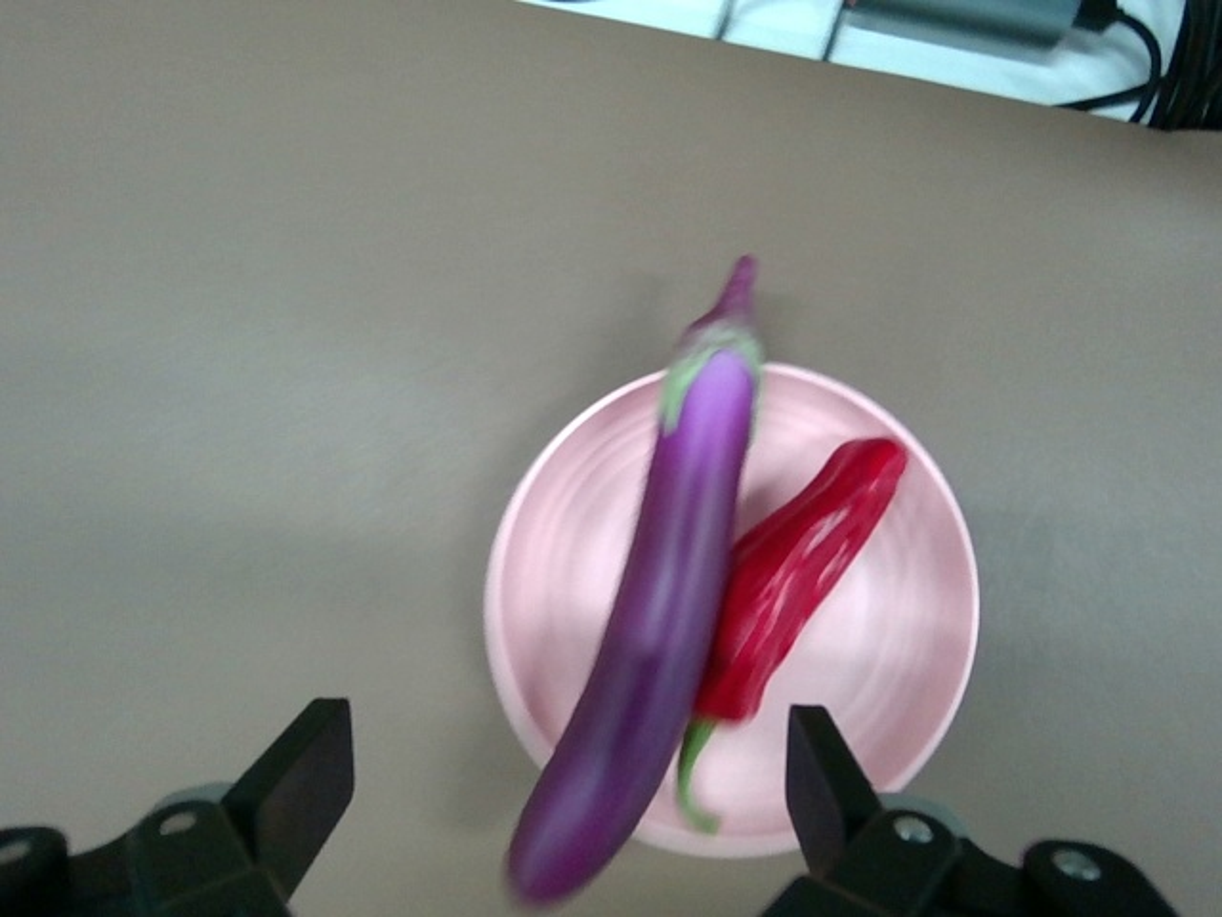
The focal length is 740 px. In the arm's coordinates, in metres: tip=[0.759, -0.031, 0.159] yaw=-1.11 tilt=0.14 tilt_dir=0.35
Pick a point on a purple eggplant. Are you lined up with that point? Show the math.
Purple eggplant: at (604, 772)
Spot straight below the gripper: (589, 630)
Gap right in the image ≈ 0.006 m
Gap up in the image ≈ -0.042 m
Image right, in the arm's axes = (cos(yaw), sin(yaw)) = (cos(-1.11), sin(-1.11)) = (0.445, -0.896)
Image up, in the arm's axes = (-sin(yaw), cos(yaw)) = (0.896, 0.445)
Move = gap right * image right + gap up * image up = 0.006 * (0.445, -0.896) + (-0.042) * (0.896, 0.445) = (-0.035, -0.024) m
Goal = tip + move = (0.759, -0.031) + (-0.035, -0.024) = (0.724, -0.055) m
Length of the move = sqrt((-0.035)^2 + (-0.024)^2) = 0.042 m
Lined up (within 0.02 m)? 0.042 >= 0.02, so no
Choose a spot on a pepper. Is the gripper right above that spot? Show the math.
Pepper: at (791, 558)
Spot straight below the gripper: (589, 630)
Gap right in the image ≈ 0.080 m
Gap up in the image ≈ 0.031 m
Image right, in the arm's axes = (cos(yaw), sin(yaw)) = (cos(-1.11), sin(-1.11)) = (0.445, -0.896)
Image up, in the arm's axes = (-sin(yaw), cos(yaw)) = (0.896, 0.445)
Move = gap right * image right + gap up * image up = 0.080 * (0.445, -0.896) + 0.031 * (0.896, 0.445) = (0.063, -0.058) m
Goal = tip + move = (0.759, -0.031) + (0.063, -0.058) = (0.822, -0.089) m
Length of the move = sqrt(0.063^2 + (-0.058)^2) = 0.086 m
Lined up (within 0.02 m)? 0.086 >= 0.02, so no
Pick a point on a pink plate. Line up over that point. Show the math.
Pink plate: at (884, 654)
Spot straight below the gripper: (589, 630)
Gap right in the image ≈ 0.127 m
Gap up in the image ≈ -0.013 m
Image right, in the arm's axes = (cos(yaw), sin(yaw)) = (cos(-1.11), sin(-1.11)) = (0.445, -0.896)
Image up, in the arm's axes = (-sin(yaw), cos(yaw)) = (0.896, 0.445)
Move = gap right * image right + gap up * image up = 0.127 * (0.445, -0.896) + (-0.013) * (0.896, 0.445) = (0.045, -0.120) m
Goal = tip + move = (0.759, -0.031) + (0.045, -0.120) = (0.804, -0.151) m
Length of the move = sqrt(0.045^2 + (-0.120)^2) = 0.128 m
Already lined up (within 0.02 m)? 0.128 >= 0.02, so no
